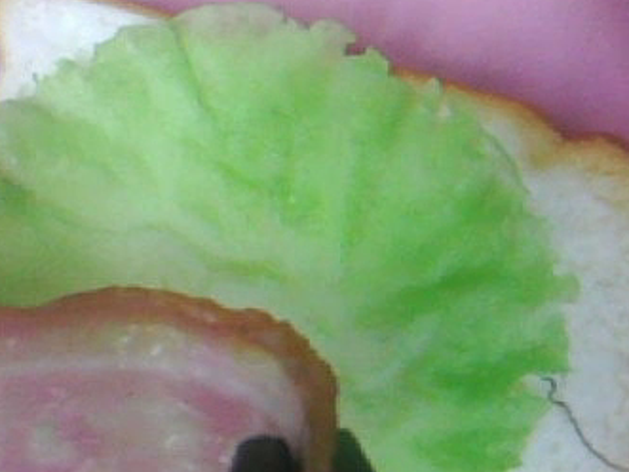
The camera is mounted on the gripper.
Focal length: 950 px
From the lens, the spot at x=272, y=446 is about 11.3 cm away.
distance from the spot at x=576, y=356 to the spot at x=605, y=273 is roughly 1.6 cm
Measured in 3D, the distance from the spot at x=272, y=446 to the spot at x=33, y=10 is 9.2 cm.
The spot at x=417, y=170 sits 16.5 cm from the camera.
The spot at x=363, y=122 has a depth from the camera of 16.3 cm.
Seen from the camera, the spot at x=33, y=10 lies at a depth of 16.3 cm.
